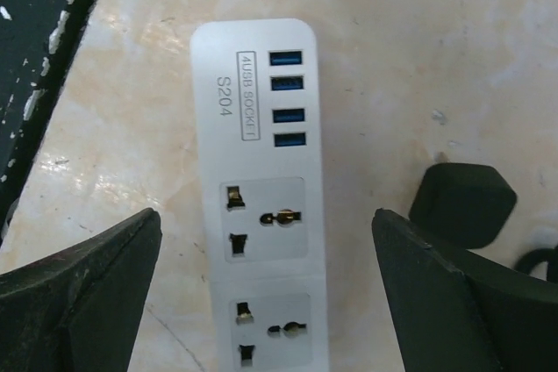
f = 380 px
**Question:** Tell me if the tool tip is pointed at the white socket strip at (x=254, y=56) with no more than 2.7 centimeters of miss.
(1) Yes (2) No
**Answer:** (2)

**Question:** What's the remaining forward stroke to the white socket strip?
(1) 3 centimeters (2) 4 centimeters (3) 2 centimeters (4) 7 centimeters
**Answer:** (2)

